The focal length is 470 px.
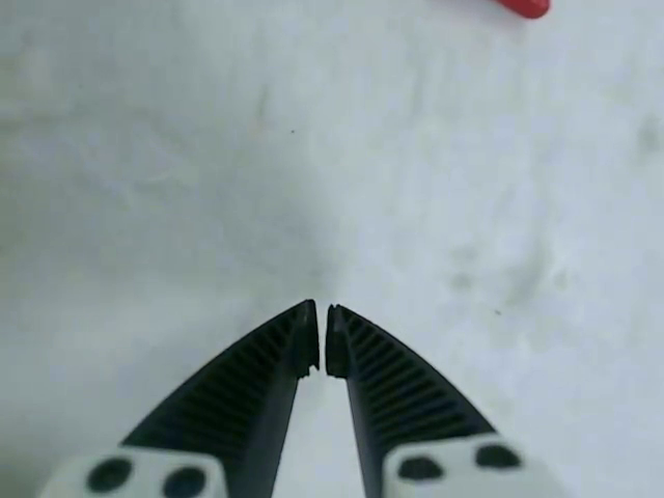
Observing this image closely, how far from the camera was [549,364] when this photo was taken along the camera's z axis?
0.463 feet

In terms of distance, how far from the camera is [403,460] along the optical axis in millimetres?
76

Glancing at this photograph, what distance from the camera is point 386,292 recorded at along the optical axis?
0.132 metres

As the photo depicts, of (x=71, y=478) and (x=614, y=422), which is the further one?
(x=614, y=422)

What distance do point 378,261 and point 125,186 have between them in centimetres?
6.9

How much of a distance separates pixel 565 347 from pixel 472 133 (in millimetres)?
70

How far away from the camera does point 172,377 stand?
0.136 m

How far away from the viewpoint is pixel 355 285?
13.1 cm

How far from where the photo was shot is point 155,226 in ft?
0.405

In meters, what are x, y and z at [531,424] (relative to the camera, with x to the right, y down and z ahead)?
(0.059, 0.055, 0.147)

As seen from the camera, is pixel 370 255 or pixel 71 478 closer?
pixel 71 478

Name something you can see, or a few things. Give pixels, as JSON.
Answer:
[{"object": "red triangle", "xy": [525, 7]}]

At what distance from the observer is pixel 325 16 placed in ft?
0.366

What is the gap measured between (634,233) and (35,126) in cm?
15.9

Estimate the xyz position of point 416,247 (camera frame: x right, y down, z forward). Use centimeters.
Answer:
(2.0, -0.1, 12.9)

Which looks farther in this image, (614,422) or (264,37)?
(614,422)

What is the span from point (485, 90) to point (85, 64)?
97mm

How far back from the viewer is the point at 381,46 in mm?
114
